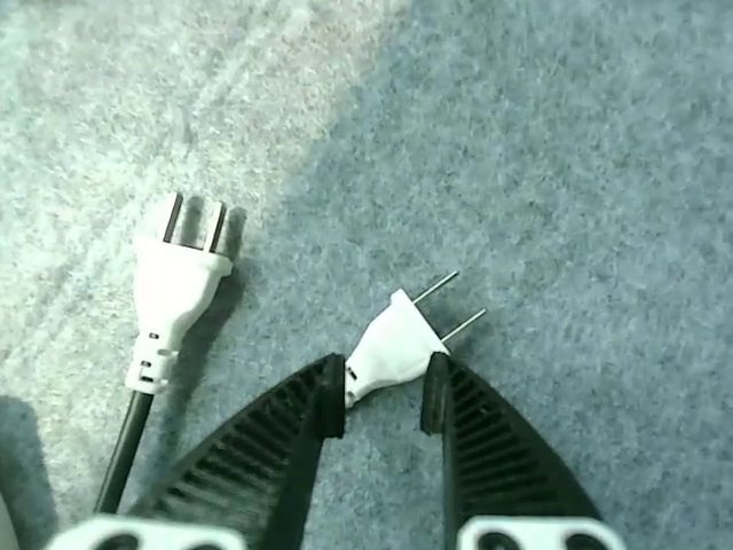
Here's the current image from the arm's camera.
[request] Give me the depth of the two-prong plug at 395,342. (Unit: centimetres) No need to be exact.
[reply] 15 cm
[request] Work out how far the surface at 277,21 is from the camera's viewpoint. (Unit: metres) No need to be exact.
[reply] 0.17 m
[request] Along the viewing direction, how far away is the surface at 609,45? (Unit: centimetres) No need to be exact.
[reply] 17 cm
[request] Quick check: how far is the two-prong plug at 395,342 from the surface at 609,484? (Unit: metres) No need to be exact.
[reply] 0.08 m
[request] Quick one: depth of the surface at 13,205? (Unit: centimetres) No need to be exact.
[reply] 16 cm
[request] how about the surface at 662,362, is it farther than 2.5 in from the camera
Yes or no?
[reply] Yes
